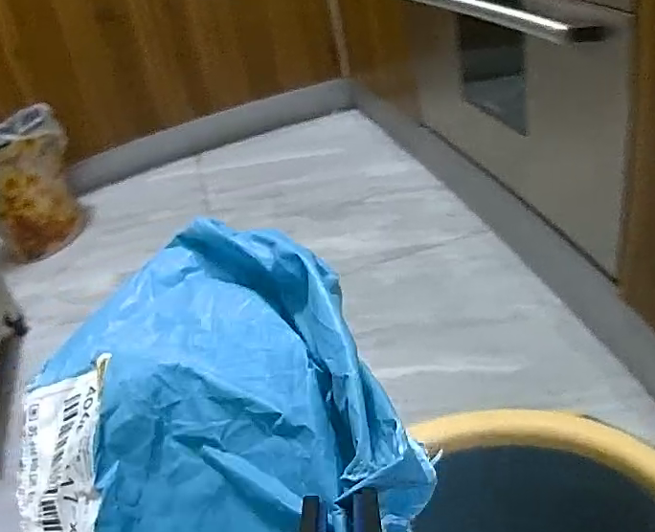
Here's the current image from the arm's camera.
From where the camera stands, is the surface at column 388, row 32 or the surface at column 482, row 174 closer? Answer: the surface at column 482, row 174
In this picture, how far from the camera is the surface at column 377, row 7? Answer: approx. 1.124 meters
Is the surface at column 202, row 92 set back farther from the camera than the surface at column 532, row 431? Yes or no? Answer: yes
